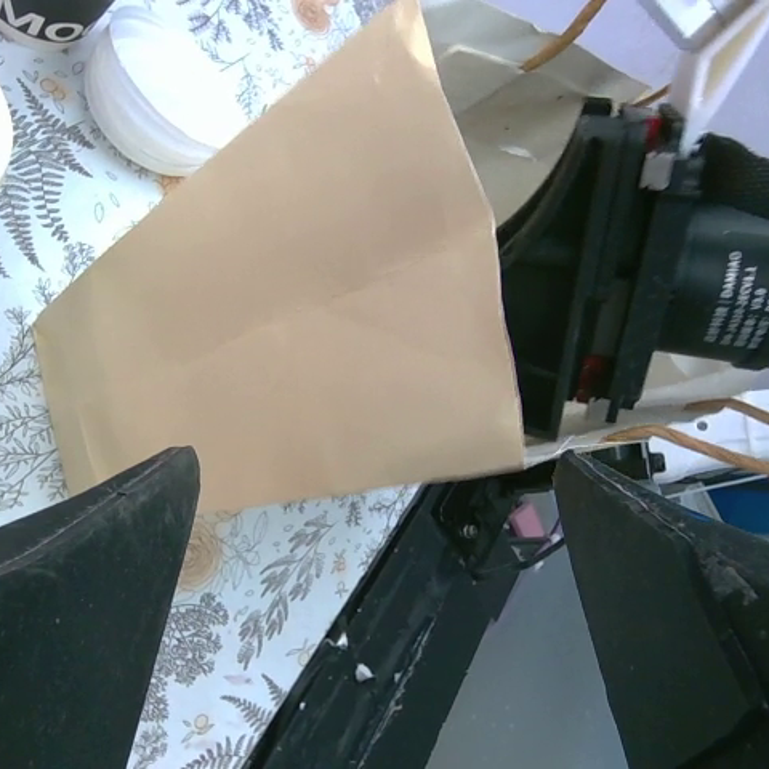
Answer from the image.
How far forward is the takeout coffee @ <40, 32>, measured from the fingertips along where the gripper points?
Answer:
Approximately 28 centimetres
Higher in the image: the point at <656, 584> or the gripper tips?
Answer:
The gripper tips
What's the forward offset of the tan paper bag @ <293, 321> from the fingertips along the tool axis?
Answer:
Approximately 5 centimetres
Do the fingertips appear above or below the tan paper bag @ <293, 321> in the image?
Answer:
Below
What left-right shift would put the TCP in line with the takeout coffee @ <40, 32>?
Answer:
19 centimetres to the left
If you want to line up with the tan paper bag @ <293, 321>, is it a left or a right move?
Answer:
Left
